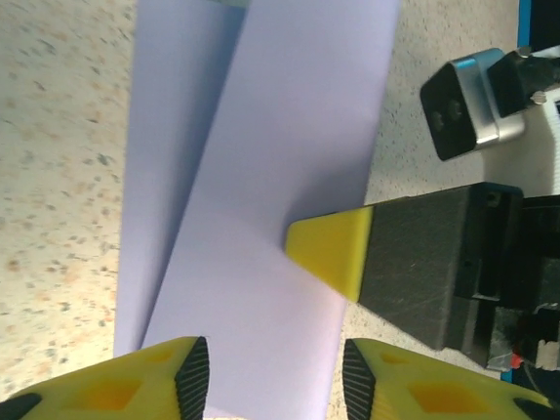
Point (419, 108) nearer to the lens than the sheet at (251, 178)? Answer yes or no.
No
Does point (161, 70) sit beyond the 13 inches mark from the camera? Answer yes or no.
No
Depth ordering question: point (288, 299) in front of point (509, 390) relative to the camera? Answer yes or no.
No
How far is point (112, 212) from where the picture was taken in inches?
6.3
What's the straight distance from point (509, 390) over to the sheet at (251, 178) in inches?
4.8
